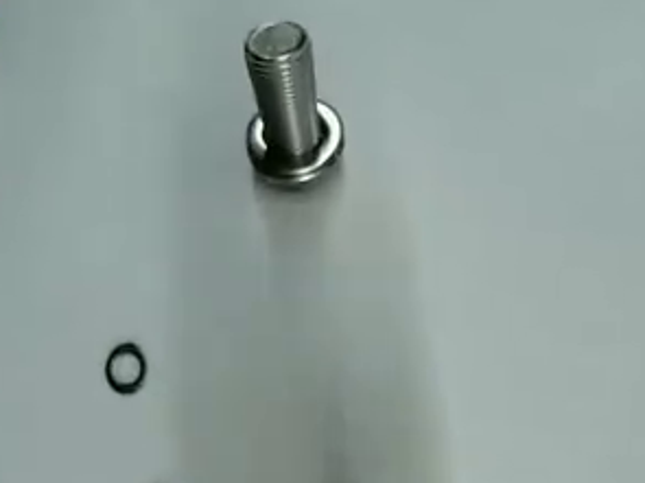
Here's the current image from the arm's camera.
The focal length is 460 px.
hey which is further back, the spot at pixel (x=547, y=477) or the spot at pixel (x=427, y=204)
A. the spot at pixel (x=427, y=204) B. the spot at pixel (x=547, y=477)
A.
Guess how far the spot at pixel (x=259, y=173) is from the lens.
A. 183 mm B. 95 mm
A.
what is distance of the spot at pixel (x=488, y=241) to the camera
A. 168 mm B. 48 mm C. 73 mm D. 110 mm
A.
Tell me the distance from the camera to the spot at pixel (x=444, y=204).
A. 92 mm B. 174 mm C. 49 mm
B.
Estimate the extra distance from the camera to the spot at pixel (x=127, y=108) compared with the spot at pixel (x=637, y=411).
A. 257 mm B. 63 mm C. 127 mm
B.
